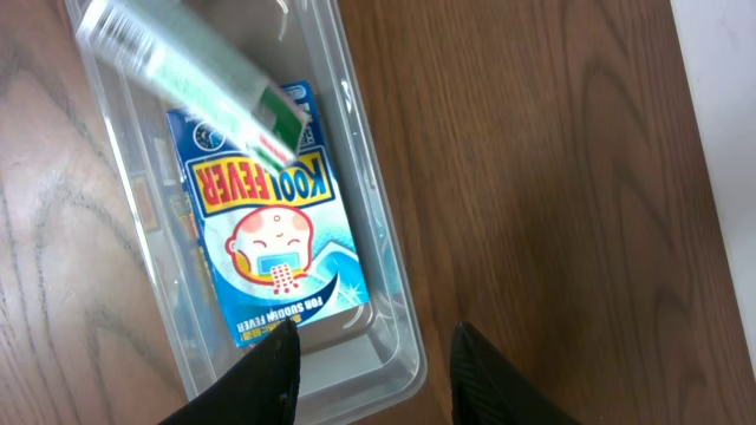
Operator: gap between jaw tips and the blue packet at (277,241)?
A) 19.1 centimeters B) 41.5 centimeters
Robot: A) 19.1 centimeters
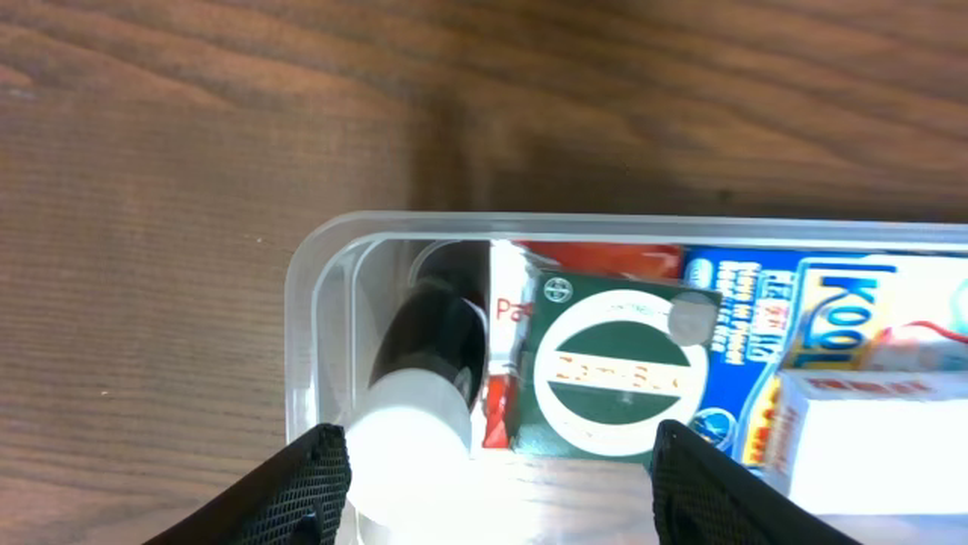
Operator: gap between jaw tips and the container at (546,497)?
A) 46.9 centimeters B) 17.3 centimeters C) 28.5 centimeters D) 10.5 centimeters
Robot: B) 17.3 centimeters
